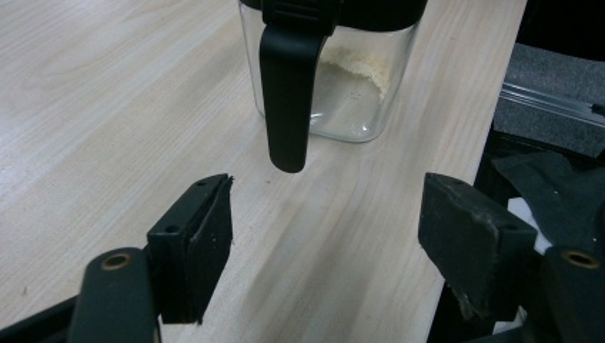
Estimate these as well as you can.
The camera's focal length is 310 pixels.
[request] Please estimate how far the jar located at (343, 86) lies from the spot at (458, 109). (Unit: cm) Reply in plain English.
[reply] roughly 8.8 centimetres
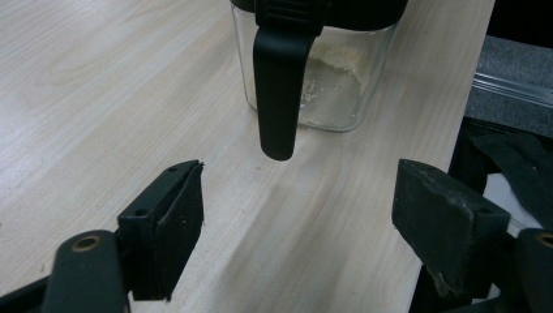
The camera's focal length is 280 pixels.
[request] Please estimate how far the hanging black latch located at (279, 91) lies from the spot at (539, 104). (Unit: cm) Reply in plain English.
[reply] roughly 103.1 centimetres
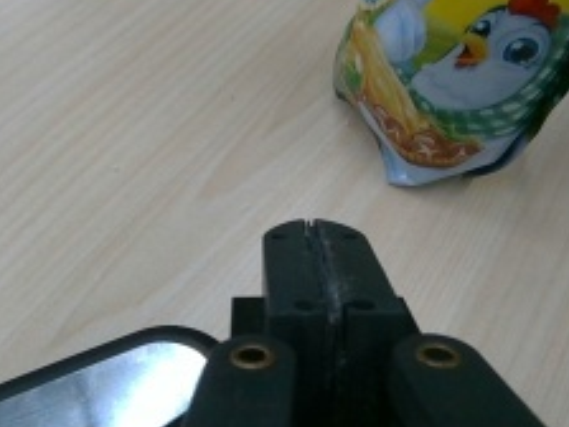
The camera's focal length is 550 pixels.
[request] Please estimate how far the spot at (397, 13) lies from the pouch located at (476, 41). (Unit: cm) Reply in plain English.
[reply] roughly 3.2 centimetres
